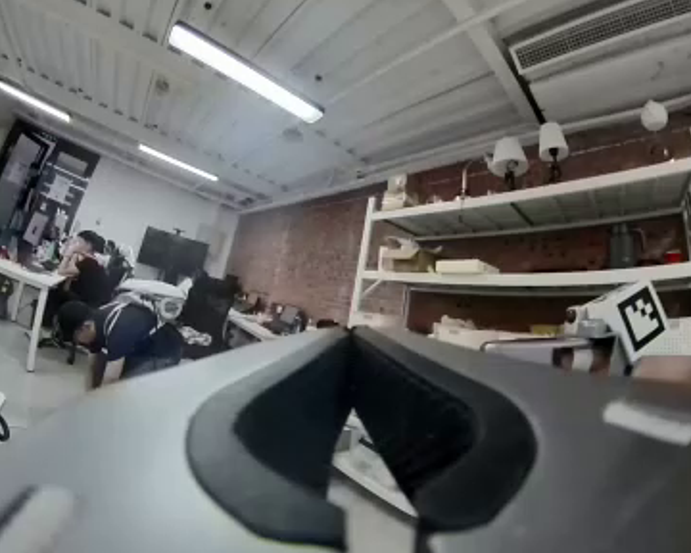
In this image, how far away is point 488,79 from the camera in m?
1.73

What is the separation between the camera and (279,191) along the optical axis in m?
4.97

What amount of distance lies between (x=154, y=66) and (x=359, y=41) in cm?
180.0

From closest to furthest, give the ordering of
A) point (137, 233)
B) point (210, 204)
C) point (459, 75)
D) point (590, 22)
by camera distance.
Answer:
point (590, 22)
point (459, 75)
point (137, 233)
point (210, 204)

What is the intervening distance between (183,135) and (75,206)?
272.7 cm

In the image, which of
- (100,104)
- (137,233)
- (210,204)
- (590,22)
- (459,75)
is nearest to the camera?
(590,22)

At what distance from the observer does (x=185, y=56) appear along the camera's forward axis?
186.7cm

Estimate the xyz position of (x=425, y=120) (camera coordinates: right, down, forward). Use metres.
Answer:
(0.769, -1.430, 2.388)

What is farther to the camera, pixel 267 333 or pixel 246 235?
pixel 246 235

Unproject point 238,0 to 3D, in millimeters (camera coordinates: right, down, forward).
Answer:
(-738, -1782, 1289)

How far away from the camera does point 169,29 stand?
60.95 inches

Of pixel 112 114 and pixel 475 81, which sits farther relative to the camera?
pixel 112 114

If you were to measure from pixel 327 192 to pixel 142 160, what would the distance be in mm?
3582

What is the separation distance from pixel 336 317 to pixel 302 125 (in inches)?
83.17

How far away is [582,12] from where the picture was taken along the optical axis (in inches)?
37.61

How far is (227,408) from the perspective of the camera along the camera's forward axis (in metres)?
0.07

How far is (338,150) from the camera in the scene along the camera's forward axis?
10.337 feet

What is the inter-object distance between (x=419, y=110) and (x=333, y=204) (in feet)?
5.81

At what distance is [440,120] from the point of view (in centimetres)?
234.0

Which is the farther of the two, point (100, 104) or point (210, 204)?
point (210, 204)

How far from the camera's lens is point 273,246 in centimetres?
462.8

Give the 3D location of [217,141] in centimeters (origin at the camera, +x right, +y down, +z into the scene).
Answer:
(-179.7, -179.3, 349.6)

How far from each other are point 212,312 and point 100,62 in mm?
3103
